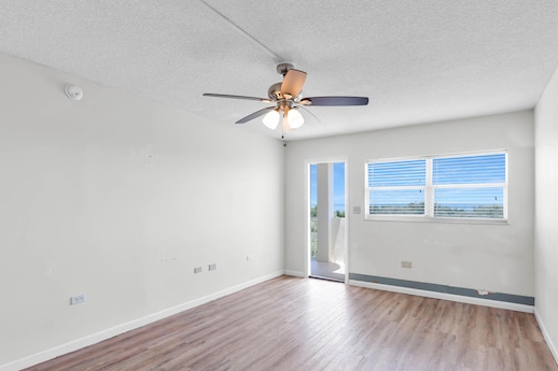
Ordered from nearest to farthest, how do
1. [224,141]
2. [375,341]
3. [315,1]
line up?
1. [315,1]
2. [375,341]
3. [224,141]

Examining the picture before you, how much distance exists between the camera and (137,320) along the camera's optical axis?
11.3ft

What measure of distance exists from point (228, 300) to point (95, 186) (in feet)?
7.65

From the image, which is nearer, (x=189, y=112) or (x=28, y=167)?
(x=28, y=167)

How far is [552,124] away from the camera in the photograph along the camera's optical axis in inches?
118

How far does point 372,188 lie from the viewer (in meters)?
5.26

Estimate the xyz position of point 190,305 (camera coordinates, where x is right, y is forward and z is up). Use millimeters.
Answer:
(-1172, 4072, -1598)

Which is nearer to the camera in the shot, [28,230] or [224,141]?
[28,230]

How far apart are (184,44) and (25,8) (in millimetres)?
960

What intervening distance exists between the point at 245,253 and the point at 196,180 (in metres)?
1.53

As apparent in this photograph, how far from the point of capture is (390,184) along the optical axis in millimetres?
5121

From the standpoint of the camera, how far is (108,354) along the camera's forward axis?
285cm

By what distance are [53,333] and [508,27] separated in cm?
437

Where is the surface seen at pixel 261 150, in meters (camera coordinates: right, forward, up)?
(-0.31, 5.54, 0.61)

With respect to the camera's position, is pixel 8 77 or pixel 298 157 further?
pixel 298 157

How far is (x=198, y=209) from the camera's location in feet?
14.1

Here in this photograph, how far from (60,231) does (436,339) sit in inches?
150

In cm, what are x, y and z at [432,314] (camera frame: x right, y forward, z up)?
(193, 386, -163)

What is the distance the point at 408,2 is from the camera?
75.9 inches

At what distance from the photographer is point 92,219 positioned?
3.14 meters

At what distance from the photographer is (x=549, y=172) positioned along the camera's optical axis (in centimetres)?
305

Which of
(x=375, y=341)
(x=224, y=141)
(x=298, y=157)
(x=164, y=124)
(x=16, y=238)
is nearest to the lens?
(x=16, y=238)

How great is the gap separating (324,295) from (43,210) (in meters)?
3.66
